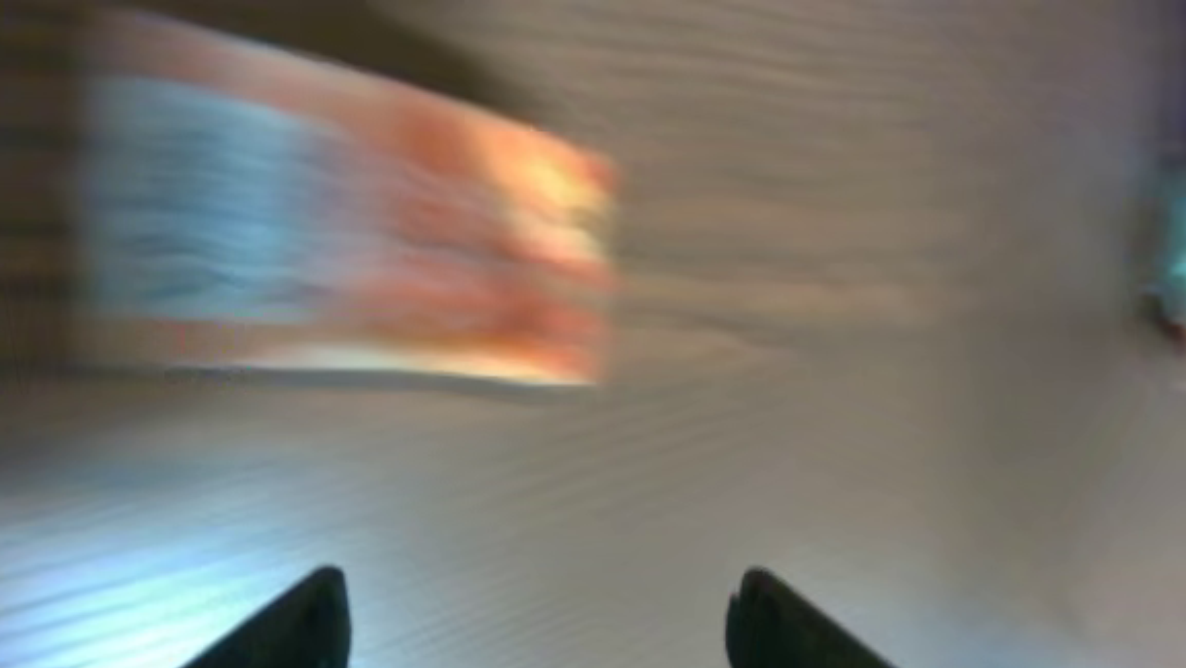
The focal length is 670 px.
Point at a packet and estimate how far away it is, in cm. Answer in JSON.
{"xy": [340, 225], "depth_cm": 14.0}
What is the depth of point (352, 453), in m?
0.15
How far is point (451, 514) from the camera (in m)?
0.16
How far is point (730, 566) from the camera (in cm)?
22.0
